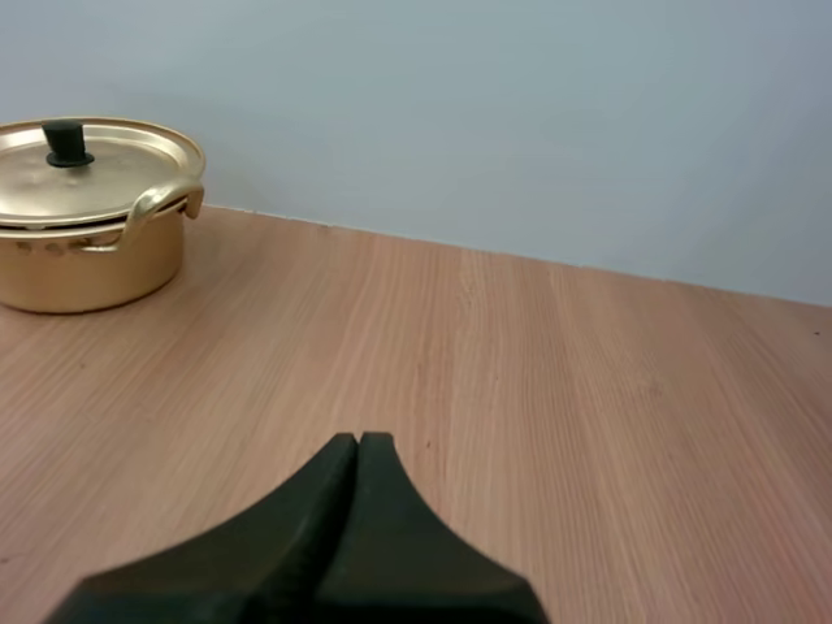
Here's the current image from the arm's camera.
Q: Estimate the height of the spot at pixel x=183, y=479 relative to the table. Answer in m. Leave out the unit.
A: 0.000
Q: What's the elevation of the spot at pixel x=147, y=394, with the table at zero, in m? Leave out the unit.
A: 0.000
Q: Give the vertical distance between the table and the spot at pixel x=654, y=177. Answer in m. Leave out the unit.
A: 0.096
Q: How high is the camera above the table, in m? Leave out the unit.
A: 0.220
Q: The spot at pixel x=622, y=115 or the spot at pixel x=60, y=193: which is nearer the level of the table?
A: spot at pixel x=60, y=193
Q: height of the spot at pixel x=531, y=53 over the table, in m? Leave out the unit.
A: 0.174
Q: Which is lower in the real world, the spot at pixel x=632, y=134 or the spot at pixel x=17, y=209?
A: spot at pixel x=17, y=209
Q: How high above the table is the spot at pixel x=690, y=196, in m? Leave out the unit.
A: 0.085
